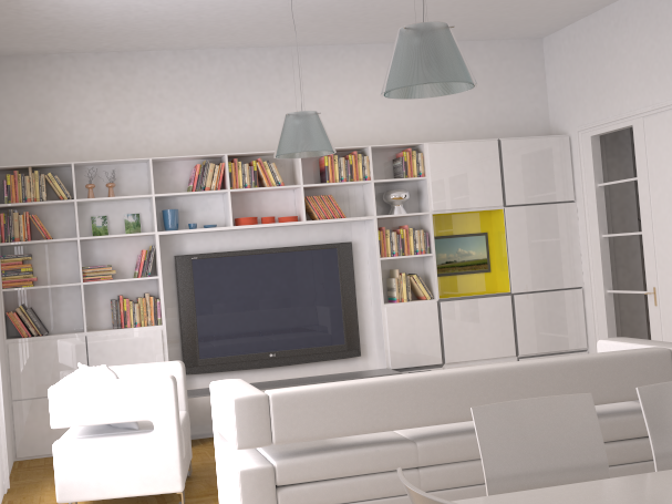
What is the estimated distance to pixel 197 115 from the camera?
29.5 feet

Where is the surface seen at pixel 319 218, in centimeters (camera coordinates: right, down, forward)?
(-15, -30, 895)

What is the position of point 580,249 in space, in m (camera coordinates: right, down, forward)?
(2.35, -0.02, 9.55)

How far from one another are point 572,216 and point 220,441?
523 centimetres

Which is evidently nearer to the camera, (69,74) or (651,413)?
(651,413)

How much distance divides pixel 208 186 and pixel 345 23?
186 centimetres

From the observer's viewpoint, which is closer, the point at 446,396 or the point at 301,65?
the point at 446,396

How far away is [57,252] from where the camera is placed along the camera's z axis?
854 centimetres

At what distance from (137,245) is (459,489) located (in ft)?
14.9

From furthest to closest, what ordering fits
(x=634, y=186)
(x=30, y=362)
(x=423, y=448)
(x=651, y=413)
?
(x=634, y=186), (x=30, y=362), (x=423, y=448), (x=651, y=413)

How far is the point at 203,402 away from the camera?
8854 millimetres

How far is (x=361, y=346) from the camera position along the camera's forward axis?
9260 millimetres

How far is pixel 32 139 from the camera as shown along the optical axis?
338 inches

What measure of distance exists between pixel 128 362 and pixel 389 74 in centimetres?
463

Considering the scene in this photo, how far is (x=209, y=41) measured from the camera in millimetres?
8728

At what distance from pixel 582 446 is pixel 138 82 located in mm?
6324

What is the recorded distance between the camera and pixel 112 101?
8.79m

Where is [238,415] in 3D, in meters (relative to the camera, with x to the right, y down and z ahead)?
(-0.48, 0.80, 4.80)

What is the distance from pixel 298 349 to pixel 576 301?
8.95 ft

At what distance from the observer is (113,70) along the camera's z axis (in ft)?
28.9

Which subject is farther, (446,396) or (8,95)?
(8,95)

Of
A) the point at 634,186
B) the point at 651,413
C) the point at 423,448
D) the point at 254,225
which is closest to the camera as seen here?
the point at 651,413

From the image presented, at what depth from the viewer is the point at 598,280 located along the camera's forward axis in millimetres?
9266
